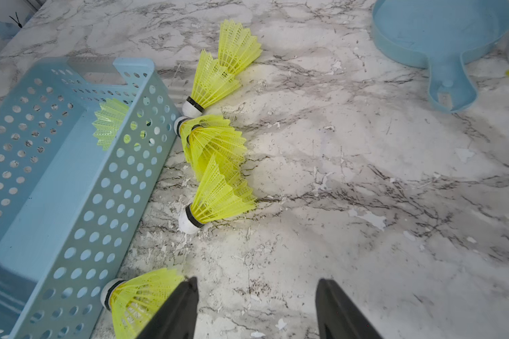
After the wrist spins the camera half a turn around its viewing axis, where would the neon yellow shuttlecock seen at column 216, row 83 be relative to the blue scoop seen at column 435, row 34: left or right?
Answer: right
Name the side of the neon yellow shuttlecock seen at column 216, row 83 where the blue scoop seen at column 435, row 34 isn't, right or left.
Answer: left
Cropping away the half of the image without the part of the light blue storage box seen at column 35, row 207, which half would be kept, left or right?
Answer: left
